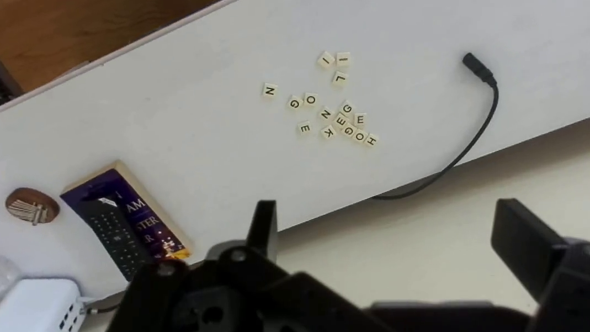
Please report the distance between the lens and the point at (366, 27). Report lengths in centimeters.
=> 52.9 centimeters.
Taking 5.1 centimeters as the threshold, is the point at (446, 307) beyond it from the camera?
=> Yes.
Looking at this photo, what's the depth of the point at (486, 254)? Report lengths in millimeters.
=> 574 millimeters.
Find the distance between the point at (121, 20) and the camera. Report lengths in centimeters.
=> 115.9 centimeters.
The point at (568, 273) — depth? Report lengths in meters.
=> 0.096 meters.
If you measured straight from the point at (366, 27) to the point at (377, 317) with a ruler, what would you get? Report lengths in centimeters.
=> 49.5 centimeters.
